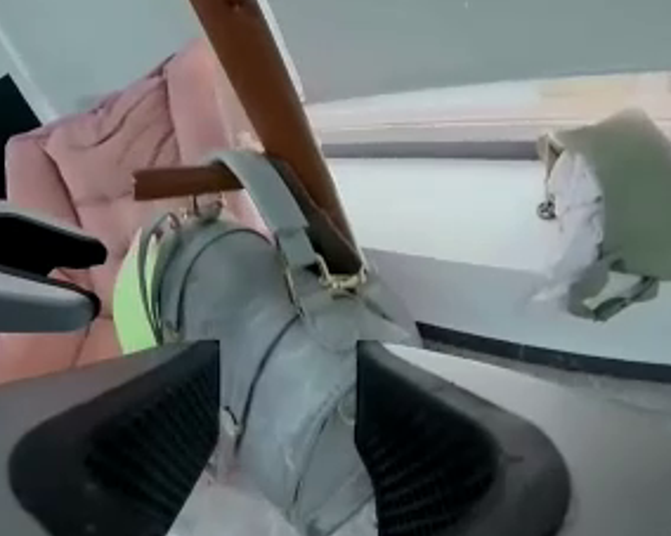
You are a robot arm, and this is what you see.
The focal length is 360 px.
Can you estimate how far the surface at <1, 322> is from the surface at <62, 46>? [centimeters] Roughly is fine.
148 cm.

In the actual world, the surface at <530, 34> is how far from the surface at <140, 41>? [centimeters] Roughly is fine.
100 cm.

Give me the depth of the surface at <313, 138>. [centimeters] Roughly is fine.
21 cm.

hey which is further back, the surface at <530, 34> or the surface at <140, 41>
The surface at <140, 41>.

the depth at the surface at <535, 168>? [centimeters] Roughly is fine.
71 cm.

